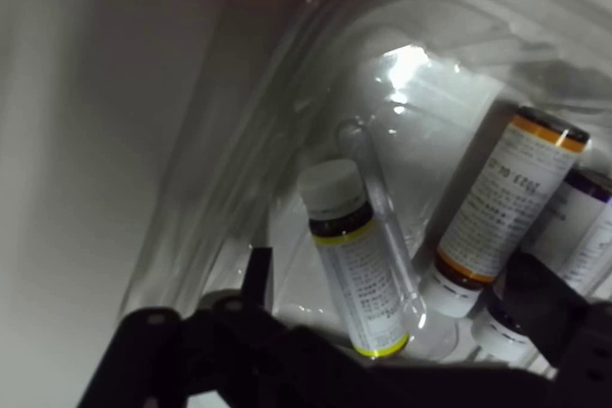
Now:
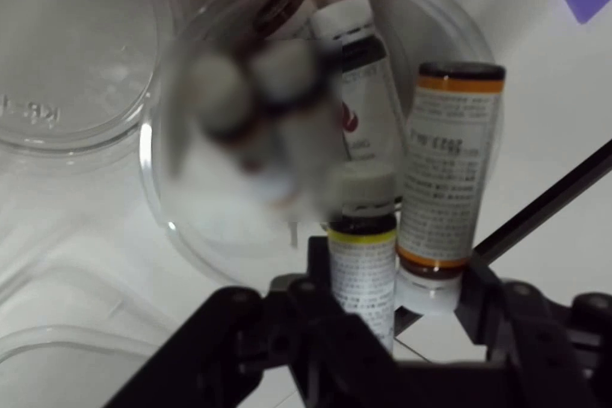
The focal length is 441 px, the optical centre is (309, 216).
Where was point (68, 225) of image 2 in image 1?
out of view
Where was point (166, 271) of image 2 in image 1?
out of view
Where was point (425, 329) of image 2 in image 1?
out of view
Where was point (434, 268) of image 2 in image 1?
moved
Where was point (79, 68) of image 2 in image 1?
out of view
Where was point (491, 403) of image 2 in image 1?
on the gripper
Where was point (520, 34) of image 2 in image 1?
out of view
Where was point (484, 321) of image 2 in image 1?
on the gripper
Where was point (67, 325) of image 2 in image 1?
out of view
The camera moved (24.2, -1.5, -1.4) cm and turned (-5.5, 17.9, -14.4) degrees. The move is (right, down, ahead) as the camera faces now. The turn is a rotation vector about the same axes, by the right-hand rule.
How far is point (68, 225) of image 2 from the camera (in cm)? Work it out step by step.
Match in image 1: out of view, so can't triangulate
Depth ≈ 22.0 cm
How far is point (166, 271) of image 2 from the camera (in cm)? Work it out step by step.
Match in image 1: out of view, so can't triangulate
Depth ≈ 24.4 cm
